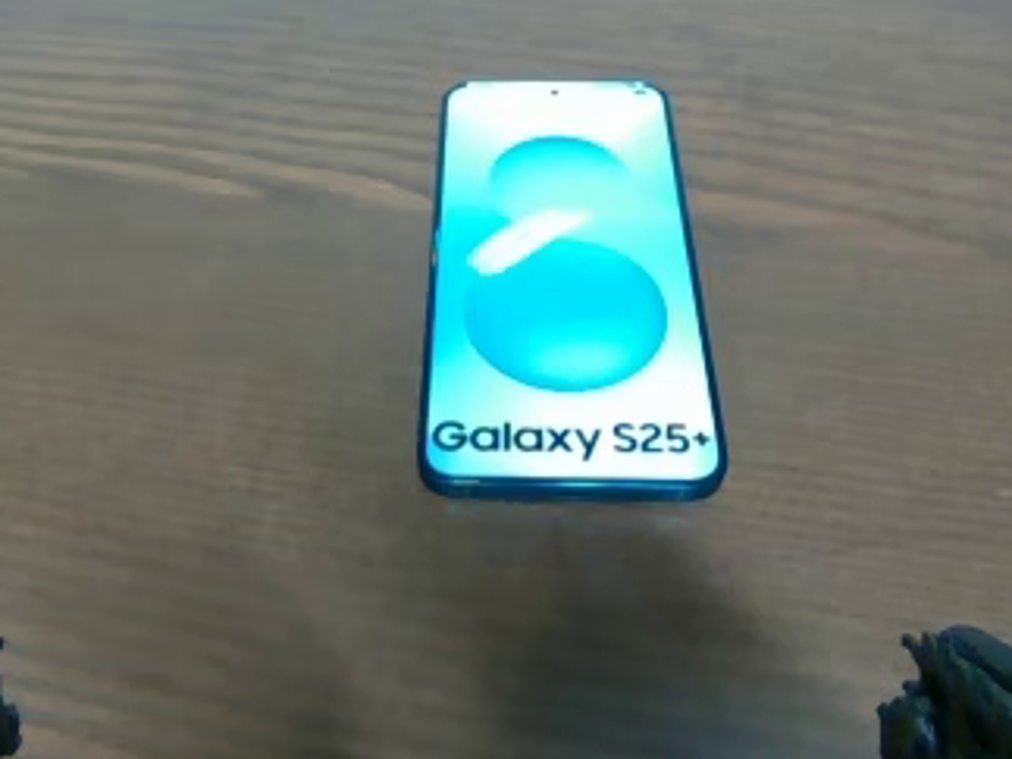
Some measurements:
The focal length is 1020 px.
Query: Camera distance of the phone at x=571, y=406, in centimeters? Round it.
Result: Looks like 26cm.
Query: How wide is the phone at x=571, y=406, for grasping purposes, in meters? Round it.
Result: Just about 0.07m.
